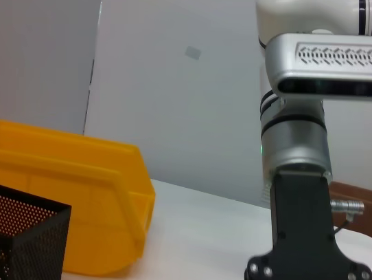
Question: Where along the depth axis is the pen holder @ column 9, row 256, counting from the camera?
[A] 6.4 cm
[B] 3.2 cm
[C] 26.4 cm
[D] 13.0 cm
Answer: C

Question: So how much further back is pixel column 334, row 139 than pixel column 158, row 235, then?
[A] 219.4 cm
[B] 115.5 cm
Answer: A

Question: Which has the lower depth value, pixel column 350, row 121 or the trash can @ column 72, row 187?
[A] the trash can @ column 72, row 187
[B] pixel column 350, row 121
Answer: A

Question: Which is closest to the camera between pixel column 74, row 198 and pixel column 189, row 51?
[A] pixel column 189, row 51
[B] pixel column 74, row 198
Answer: B

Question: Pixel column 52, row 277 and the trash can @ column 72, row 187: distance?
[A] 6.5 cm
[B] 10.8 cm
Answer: B

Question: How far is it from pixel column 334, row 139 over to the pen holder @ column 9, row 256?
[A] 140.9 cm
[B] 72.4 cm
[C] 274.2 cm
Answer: C

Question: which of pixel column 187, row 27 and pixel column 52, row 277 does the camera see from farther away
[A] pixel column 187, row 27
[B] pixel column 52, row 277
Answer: A

